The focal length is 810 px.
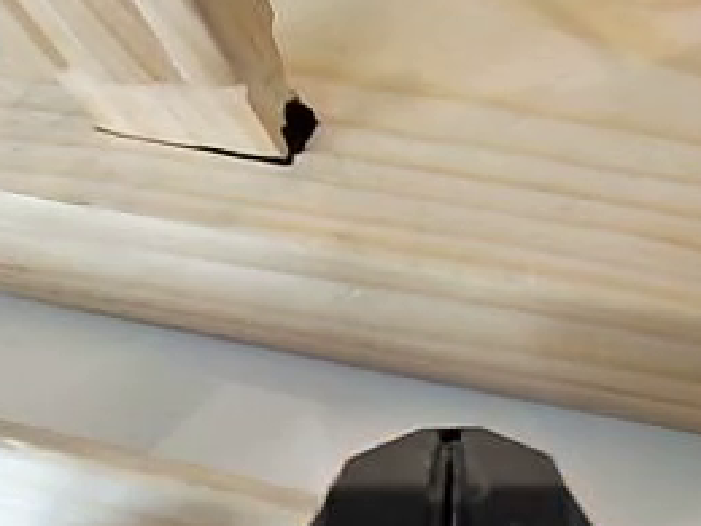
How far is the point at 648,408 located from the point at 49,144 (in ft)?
0.36

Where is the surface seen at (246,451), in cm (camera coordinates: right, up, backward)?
(-1.7, -3.1, -13.1)

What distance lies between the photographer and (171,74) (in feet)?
0.43

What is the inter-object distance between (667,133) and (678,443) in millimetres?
54

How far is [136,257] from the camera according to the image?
0.14 m

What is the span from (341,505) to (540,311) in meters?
0.06

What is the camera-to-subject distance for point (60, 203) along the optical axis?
5.52 inches

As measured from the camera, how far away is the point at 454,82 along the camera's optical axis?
0.16m

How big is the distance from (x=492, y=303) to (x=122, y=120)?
0.07m

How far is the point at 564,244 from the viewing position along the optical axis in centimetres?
12.7

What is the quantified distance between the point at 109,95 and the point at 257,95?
25 mm

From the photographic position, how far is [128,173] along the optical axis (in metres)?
0.14

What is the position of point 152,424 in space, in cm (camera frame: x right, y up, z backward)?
(-3.3, -2.7, -13.6)

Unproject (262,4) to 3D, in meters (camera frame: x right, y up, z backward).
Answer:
(-0.013, 0.039, -0.136)

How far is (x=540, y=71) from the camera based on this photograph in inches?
6.22

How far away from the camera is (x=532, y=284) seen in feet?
0.40

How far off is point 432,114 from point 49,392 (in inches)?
3.22

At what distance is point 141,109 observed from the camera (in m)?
0.14
